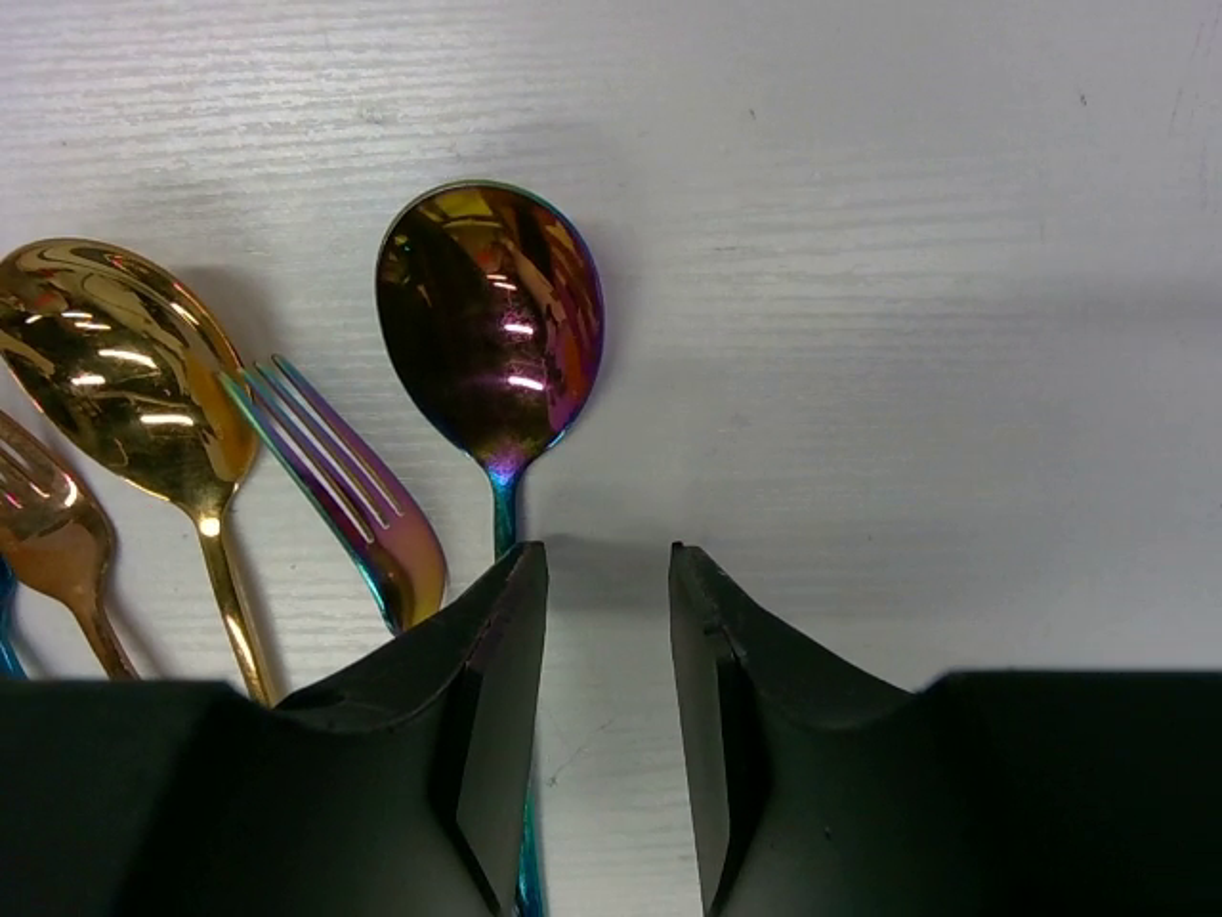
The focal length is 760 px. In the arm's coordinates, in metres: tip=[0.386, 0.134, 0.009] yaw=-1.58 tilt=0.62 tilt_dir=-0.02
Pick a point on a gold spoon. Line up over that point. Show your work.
Gold spoon: at (115, 363)
Spot straight below the gripper: (604, 552)
Gap right in the image: about -0.081 m
Gap up in the image: about 0.042 m
Image right, in the arm's axes = (cos(yaw), sin(yaw)) = (cos(-1.58), sin(-1.58)) = (-0.009, -1.000)
Image up, in the arm's axes = (-sin(yaw), cos(yaw)) = (1.000, -0.009)
Move = gap right * image right + gap up * image up = -0.081 * (-0.009, -1.000) + 0.042 * (1.000, -0.009) = (0.043, 0.081) m
Target = tip + move = (0.386, 0.134) + (0.043, 0.081) = (0.429, 0.215) m
Distance to move = sqrt(0.043^2 + 0.081^2) = 0.092 m
Lined up already (within 0.02 m)? 0.092 >= 0.02, so no
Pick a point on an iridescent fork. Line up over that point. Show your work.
Iridescent fork: at (354, 488)
Spot straight below the gripper: (604, 552)
Gap right in the image: about -0.048 m
Gap up in the image: about 0.017 m
Image right, in the arm's axes = (cos(yaw), sin(yaw)) = (cos(-1.58), sin(-1.58)) = (-0.009, -1.000)
Image up, in the arm's axes = (-sin(yaw), cos(yaw)) = (1.000, -0.009)
Move = gap right * image right + gap up * image up = -0.048 * (-0.009, -1.000) + 0.017 * (1.000, -0.009) = (0.017, 0.048) m
Target = tip + move = (0.386, 0.134) + (0.017, 0.048) = (0.403, 0.182) m
Distance to move = sqrt(0.017^2 + 0.048^2) = 0.051 m
Lined up already (within 0.02 m)? 0.051 >= 0.02, so no
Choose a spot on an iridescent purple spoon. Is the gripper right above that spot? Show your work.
Iridescent purple spoon: at (489, 316)
Spot straight below the gripper: (604, 552)
Gap right in the image: about -0.018 m
Gap up in the image: about 0.049 m
Image right, in the arm's axes = (cos(yaw), sin(yaw)) = (cos(-1.58), sin(-1.58)) = (-0.009, -1.000)
Image up, in the arm's axes = (-sin(yaw), cos(yaw)) = (1.000, -0.009)
Move = gap right * image right + gap up * image up = -0.018 * (-0.009, -1.000) + 0.049 * (1.000, -0.009) = (0.049, 0.018) m
Target = tip + move = (0.386, 0.134) + (0.049, 0.018) = (0.435, 0.152) m
Distance to move = sqrt(0.049^2 + 0.018^2) = 0.052 m
Lined up (within 0.02 m)? 0.052 >= 0.02, so no
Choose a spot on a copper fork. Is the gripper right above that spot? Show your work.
Copper fork: at (48, 533)
Spot straight below the gripper: (604, 552)
Gap right in the image: about -0.112 m
Gap up in the image: about 0.006 m
Image right, in the arm's axes = (cos(yaw), sin(yaw)) = (cos(-1.58), sin(-1.58)) = (-0.009, -1.000)
Image up, in the arm's axes = (-sin(yaw), cos(yaw)) = (1.000, -0.009)
Move = gap right * image right + gap up * image up = -0.112 * (-0.009, -1.000) + 0.006 * (1.000, -0.009) = (0.007, 0.112) m
Target = tip + move = (0.386, 0.134) + (0.007, 0.112) = (0.393, 0.246) m
Distance to move = sqrt(0.007^2 + 0.112^2) = 0.112 m
Lined up (within 0.02 m)? 0.112 >= 0.02, so no
